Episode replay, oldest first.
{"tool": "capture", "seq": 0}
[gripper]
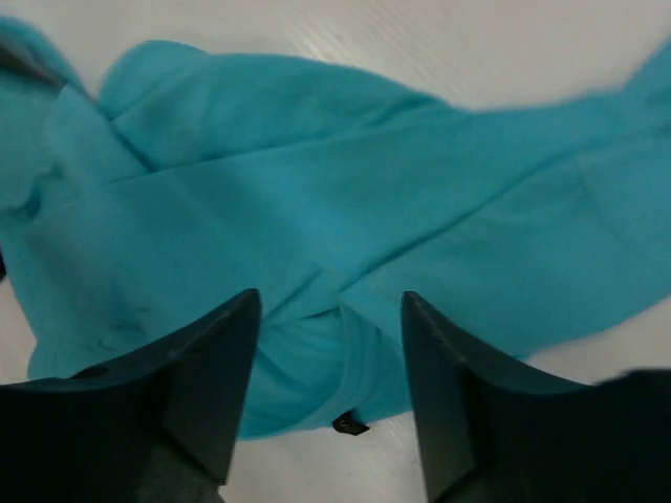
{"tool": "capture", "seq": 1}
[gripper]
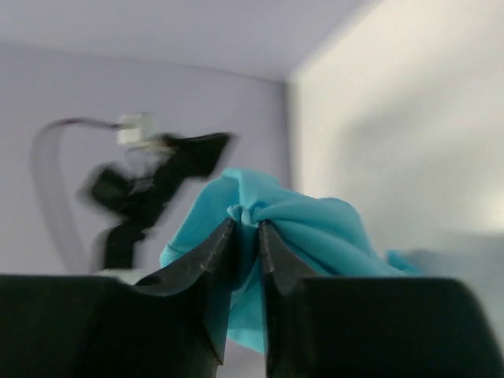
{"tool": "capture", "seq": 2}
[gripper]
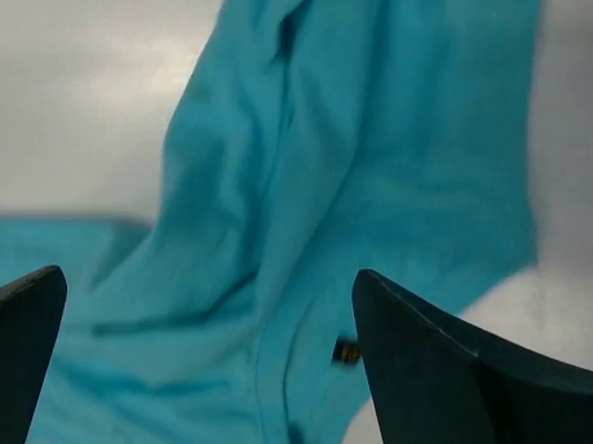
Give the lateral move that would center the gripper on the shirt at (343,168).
right: 6.2 centimeters
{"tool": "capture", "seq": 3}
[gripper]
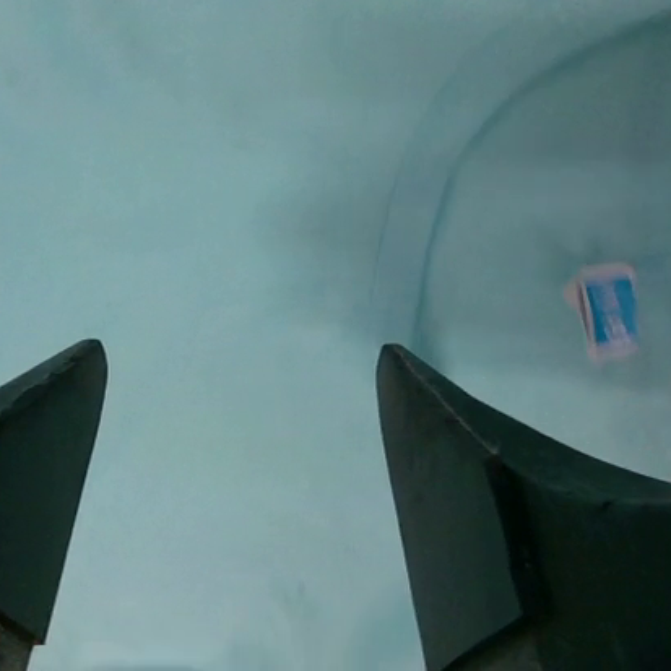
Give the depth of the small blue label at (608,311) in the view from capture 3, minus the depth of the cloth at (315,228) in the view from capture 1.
5.3 centimeters
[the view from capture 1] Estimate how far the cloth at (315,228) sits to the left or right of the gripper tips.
right: 3.2 centimeters
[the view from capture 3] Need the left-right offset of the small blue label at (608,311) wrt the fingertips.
right: 11.4 centimeters
